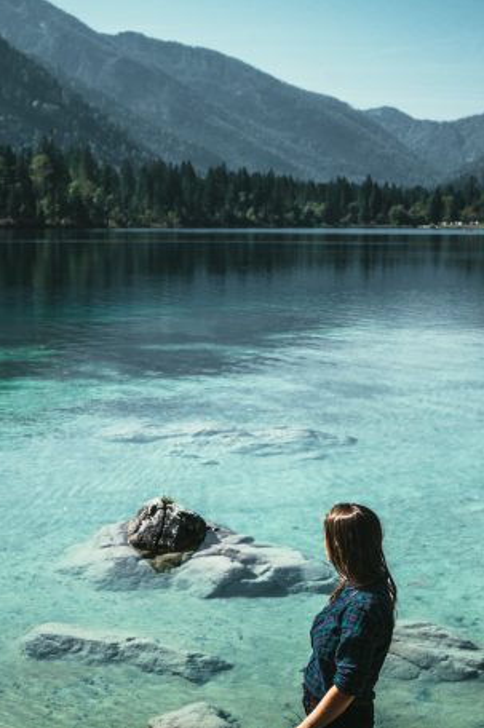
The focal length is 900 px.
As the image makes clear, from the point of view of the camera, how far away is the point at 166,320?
208 feet

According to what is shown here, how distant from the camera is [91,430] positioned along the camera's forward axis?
3085 cm

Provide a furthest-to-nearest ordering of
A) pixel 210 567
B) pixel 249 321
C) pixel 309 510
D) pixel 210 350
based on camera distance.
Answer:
pixel 249 321 > pixel 210 350 > pixel 309 510 > pixel 210 567

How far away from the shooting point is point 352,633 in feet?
20.7

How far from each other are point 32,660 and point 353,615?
9467mm

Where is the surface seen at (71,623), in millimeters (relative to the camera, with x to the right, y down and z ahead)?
(-3028, 4603, 15923)

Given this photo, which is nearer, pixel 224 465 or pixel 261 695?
pixel 261 695

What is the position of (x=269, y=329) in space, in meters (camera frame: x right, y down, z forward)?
(1.78, -2.23, 59.56)

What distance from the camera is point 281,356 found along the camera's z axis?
1896 inches

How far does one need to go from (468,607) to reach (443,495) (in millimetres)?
7403

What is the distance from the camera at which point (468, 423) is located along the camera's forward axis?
1286 inches

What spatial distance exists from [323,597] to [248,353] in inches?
1267

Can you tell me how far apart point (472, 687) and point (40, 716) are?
6344 millimetres

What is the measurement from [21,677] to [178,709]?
2749 millimetres

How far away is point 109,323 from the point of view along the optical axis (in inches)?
2400

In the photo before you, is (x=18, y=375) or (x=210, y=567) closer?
(x=210, y=567)

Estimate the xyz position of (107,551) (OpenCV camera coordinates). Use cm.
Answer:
(-284, 398, 1907)

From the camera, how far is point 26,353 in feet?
156

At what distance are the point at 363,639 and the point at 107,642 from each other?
934cm

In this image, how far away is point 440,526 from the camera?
70.6 ft

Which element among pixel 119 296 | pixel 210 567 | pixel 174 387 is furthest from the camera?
pixel 119 296

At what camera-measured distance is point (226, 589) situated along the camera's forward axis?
1731cm

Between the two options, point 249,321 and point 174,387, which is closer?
point 174,387
